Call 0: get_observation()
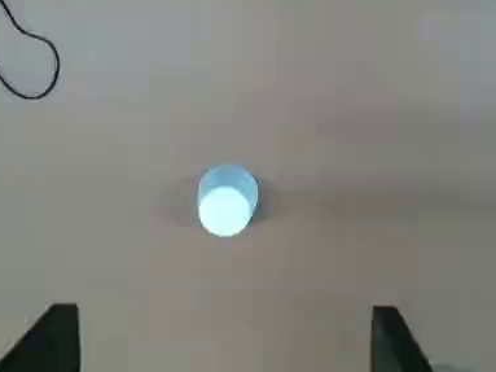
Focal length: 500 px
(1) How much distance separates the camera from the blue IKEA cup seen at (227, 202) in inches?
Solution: About 21.7 inches
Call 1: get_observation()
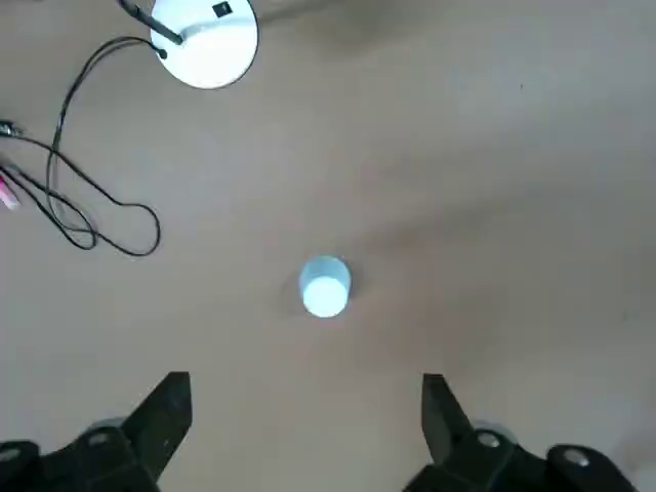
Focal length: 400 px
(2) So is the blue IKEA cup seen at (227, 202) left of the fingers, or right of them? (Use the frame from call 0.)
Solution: Left
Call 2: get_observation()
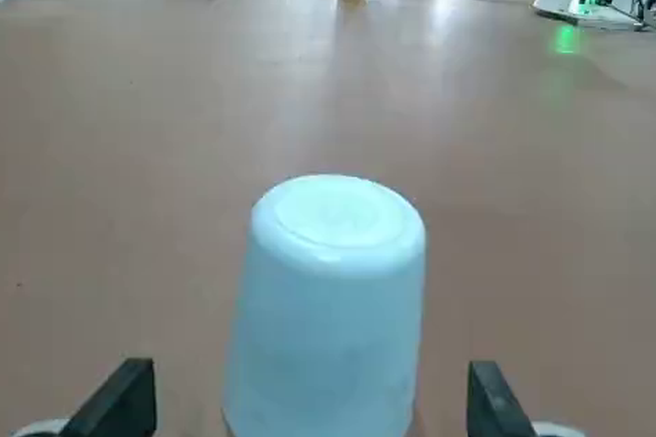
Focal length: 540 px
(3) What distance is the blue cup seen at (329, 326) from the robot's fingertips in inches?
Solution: About 0.6 inches
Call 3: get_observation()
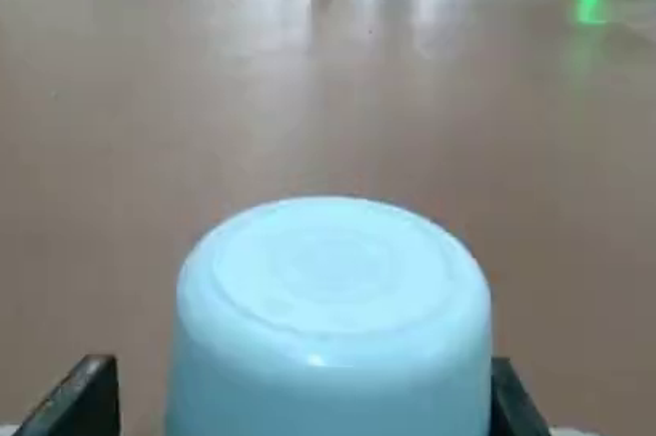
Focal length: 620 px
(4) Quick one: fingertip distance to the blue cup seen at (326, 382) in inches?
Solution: About 2.5 inches
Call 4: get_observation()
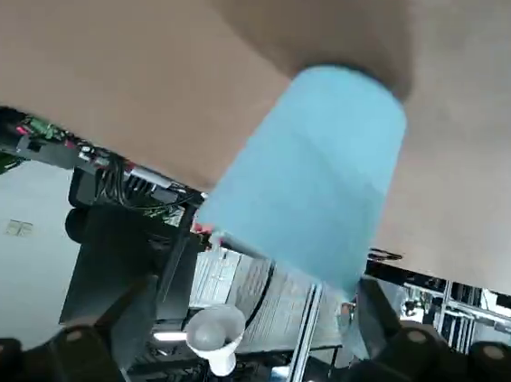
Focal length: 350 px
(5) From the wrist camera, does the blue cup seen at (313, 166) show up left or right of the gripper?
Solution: Right
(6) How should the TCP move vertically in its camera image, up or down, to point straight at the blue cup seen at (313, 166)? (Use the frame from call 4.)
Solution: Up
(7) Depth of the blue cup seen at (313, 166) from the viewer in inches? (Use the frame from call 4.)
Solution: About 5.1 inches
